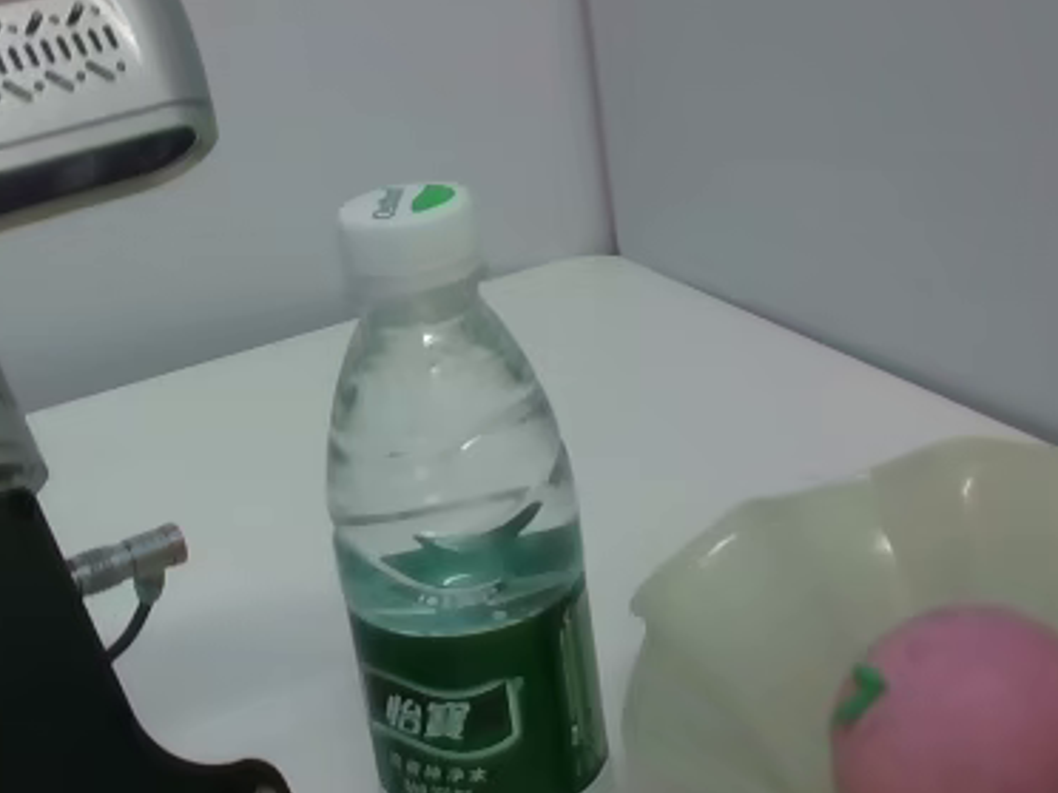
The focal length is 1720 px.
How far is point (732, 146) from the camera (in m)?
0.75
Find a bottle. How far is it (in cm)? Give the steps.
Position in the image: (450, 476)
Opposite edges: (340, 561), (579, 527)
Apparent span = sqrt((579 - 340)^2 + (561 - 527)^2) = 241 px
Actual span: about 5.7 cm
Depth = focal length * actual span / apparent span = 1720 * 5.7 / 241 = 40.7 cm
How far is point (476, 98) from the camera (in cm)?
84.6
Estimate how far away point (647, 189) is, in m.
0.83
